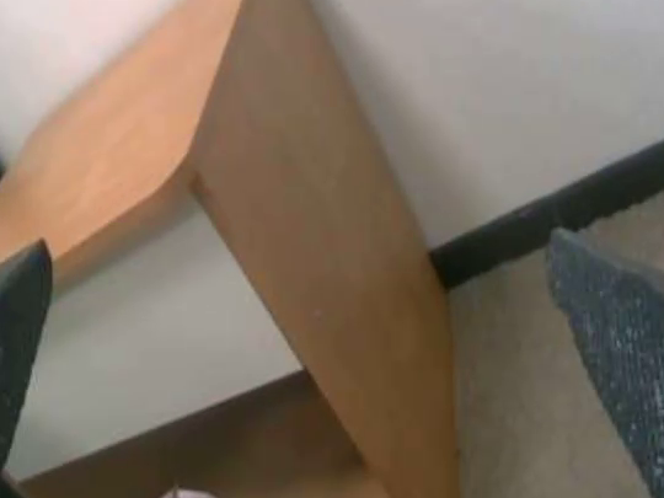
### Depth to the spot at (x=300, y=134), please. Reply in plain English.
From the look of it, the spot at (x=300, y=134) is 548 mm from the camera.

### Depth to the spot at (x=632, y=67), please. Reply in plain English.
From the look of it, the spot at (x=632, y=67) is 693 mm from the camera.

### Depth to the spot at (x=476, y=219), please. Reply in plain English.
From the look of it, the spot at (x=476, y=219) is 809 mm from the camera.

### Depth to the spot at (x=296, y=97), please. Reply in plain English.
From the look of it, the spot at (x=296, y=97) is 561 mm from the camera.

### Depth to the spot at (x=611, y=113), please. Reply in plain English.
From the look of it, the spot at (x=611, y=113) is 723 mm from the camera.

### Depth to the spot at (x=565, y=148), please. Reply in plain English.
From the look of it, the spot at (x=565, y=148) is 747 mm from the camera.

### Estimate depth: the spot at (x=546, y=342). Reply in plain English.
The z-distance from the camera to the spot at (x=546, y=342) is 732 mm.

